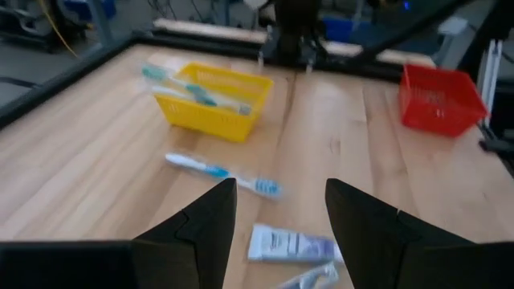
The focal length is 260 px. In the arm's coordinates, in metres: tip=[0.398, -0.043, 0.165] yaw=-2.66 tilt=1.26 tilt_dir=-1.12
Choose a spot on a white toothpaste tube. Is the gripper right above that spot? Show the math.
White toothpaste tube: pixel (279, 245)
Where the gripper would land: below the picture
Error right in the picture: about 0.023 m
Error up in the picture: about 0.068 m
Picture right, in the arm's axes = (cos(yaw), sin(yaw)) = (cos(-2.66), sin(-2.66)) = (-0.886, -0.463)
Picture up, in the arm's axes = (-sin(yaw), cos(yaw)) = (0.463, -0.886)
Move = error right * picture right + error up * picture up = 0.023 * (-0.886, -0.463) + 0.068 * (0.463, -0.886) = (0.011, -0.071) m
Target = tip + move = (0.398, -0.043) + (0.011, -0.071) = (0.409, -0.114) m
Length of the move = sqrt(0.011^2 + (-0.071)^2) = 0.072 m
Lined up (within 0.02 m)? 0.072 >= 0.02, so no
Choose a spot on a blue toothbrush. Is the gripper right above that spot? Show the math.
Blue toothbrush: pixel (267, 188)
Where the gripper would land: below the picture
Error right in the picture: about 0.012 m
Error up in the picture: about 0.135 m
Picture right, in the arm's axes = (cos(yaw), sin(yaw)) = (cos(-2.66), sin(-2.66)) = (-0.886, -0.463)
Picture up, in the arm's axes = (-sin(yaw), cos(yaw)) = (0.463, -0.886)
Move = error right * picture right + error up * picture up = 0.012 * (-0.886, -0.463) + 0.135 * (0.463, -0.886) = (0.052, -0.125) m
Target = tip + move = (0.398, -0.043) + (0.052, -0.125) = (0.450, -0.168) m
Length of the move = sqrt(0.052^2 + (-0.125)^2) = 0.135 m
Lined up (within 0.02 m)? 0.135 >= 0.02, so no
